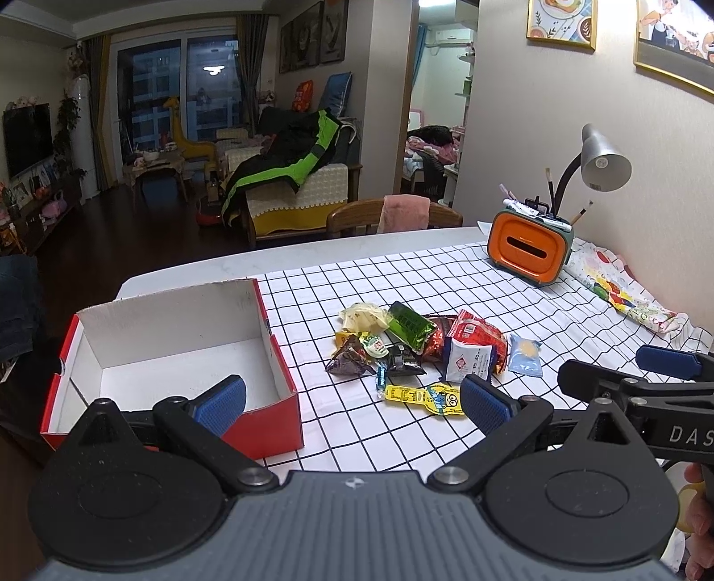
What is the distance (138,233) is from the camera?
2.414m

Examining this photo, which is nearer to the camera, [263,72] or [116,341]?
[116,341]

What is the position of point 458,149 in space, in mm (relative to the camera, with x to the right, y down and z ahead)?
(1187, -1674, 3387)

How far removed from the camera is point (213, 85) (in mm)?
3696

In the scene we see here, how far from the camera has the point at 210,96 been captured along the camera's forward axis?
3.776 meters

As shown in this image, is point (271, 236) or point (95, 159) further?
point (95, 159)

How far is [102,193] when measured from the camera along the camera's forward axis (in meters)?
3.428

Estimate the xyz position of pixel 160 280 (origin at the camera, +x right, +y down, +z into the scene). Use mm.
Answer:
(-400, -38, 613)

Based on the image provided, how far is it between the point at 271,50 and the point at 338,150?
3.050 metres

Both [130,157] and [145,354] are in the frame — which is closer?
[145,354]

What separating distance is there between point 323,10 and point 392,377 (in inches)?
126.45

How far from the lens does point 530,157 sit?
102.4 centimetres

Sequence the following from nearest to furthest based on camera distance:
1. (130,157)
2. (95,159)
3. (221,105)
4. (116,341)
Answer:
(116,341) < (130,157) < (95,159) < (221,105)

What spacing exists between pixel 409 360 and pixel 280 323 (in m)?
0.220

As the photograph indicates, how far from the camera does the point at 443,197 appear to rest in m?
3.512

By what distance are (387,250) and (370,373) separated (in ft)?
1.258

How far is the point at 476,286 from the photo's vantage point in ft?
2.206

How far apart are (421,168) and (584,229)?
9.482ft

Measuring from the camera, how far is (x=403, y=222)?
1.016 meters

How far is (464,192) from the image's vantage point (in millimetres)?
1394

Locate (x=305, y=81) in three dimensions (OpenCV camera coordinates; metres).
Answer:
(-0.485, -2.205, 2.865)

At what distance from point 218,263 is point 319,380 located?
38.5 cm

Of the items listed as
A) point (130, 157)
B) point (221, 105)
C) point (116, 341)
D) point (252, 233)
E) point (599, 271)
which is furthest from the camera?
point (221, 105)
